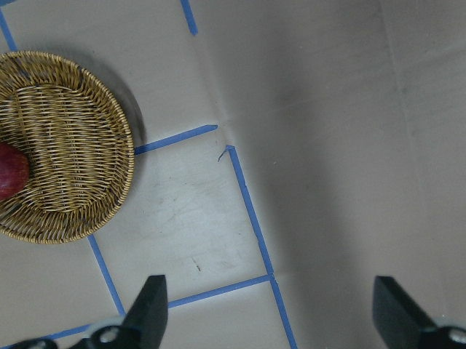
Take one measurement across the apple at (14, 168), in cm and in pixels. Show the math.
Real span ≈ 6.2 cm
Endpoints: (14, 147), (14, 194)
Apparent span = 194 - 147 = 47 px
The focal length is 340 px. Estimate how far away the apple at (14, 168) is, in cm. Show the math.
Distance = focal length * real span / apparent span = 340 * 6.2 / 47 = 44.9 cm
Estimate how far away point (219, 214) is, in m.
0.491
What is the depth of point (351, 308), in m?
0.516
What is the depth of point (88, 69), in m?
0.452
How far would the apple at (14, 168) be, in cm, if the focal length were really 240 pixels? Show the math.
Distance = focal length * real span / apparent span = 240 * 6.2 / 47 = 31.7 cm
